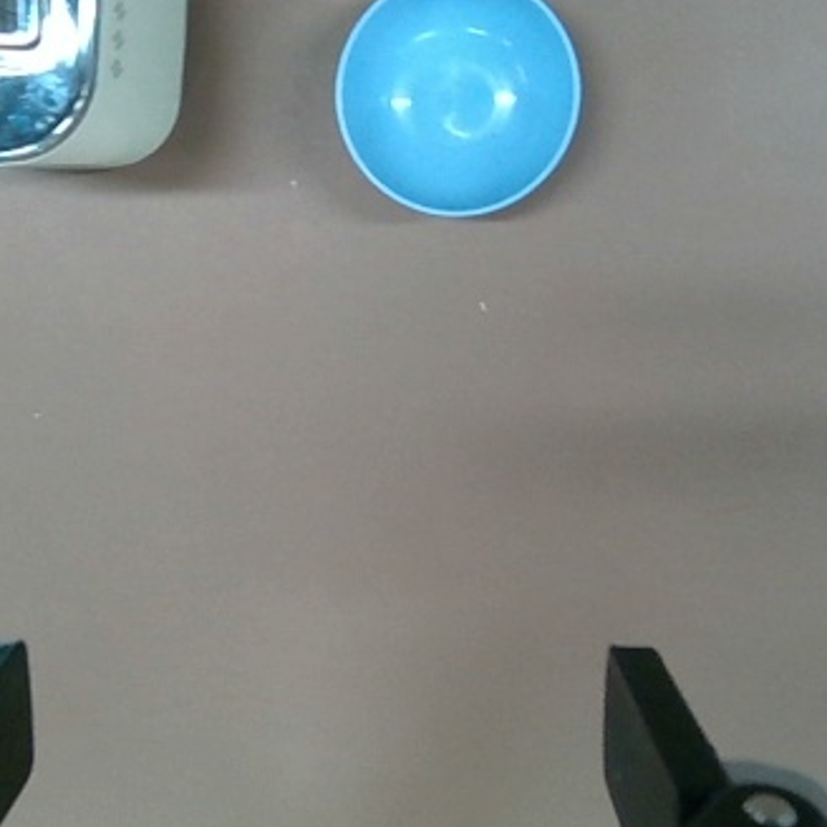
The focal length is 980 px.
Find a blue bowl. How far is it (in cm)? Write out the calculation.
Position in the image: (457, 94)
Endpoints: (336, 92), (583, 92)
Apparent size = 583 − 336 = 247 px
Actual size ≈ 14.0 cm
Distance = focal length × actual size ÷ apparent size = 980 × 14.0 ÷ 247 = 55.5 cm
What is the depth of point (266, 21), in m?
0.598
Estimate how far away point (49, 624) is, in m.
0.668
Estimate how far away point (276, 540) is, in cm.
64.9
